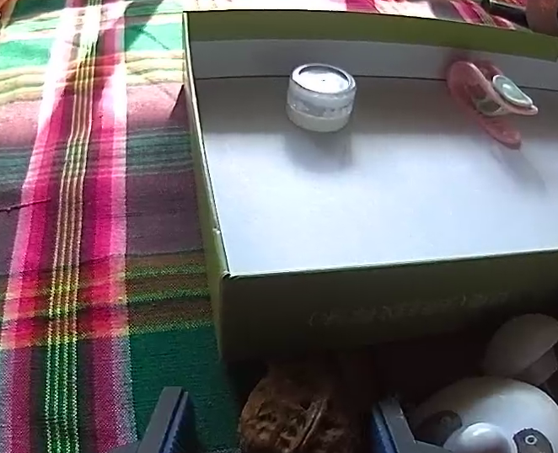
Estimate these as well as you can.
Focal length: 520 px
Question: Could you work out the distance between pixel (144, 117) and pixel (311, 237)? I need it in meters. Number only.
Answer: 0.09

Question: Guess how far pixel (144, 117) is from the lens. I need it in meters. Number only.
Answer: 0.21

Question: How far off is pixel (109, 420) from whoever took this picture? I need it in meters. Number only.
Answer: 0.12

Question: 0.2 m — is pixel (542, 410) closer than that to the camera? (yes/no)
Answer: yes

Question: Quick check: how far is pixel (507, 212) from pixel (318, 252)? I need it in meters. Number only.
Answer: 0.08

